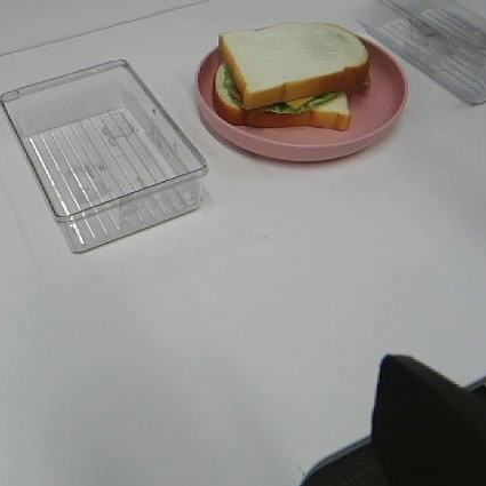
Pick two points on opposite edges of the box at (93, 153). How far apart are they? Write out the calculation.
Physical size ≈ 13.6 cm
Opposite edges: (38, 180), (169, 118)
Size in the image = √((169 - 38)² + (180 - 118)²) = 145 px
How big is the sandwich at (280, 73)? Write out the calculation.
Physical size ≈ 14.9 cm
Opposite edges: (218, 71), (368, 78)
Size in the image = √((368 - 218)² + (78 - 71)²) = 150 px
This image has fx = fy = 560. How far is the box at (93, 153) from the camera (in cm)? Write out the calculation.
Distance from the camera = focal length × physical size / size in the image = 560 × 13.6 / 145 = 52.5 cm
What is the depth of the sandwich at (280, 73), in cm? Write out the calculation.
Distance from the camera = focal length × physical size / size in the image = 560 × 14.9 / 150 = 55.6 cm
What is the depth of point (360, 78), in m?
0.553
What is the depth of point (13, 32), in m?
0.716
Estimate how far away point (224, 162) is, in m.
0.540
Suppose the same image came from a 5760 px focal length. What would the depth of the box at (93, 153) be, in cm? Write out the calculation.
Distance from the camera = focal length × physical size / size in the image = 5760 × 13.6 / 145 = 540.2 cm
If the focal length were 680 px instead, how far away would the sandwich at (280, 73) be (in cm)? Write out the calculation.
Distance from the camera = focal length × physical size / size in the image = 680 × 14.9 / 150 = 67.5 cm
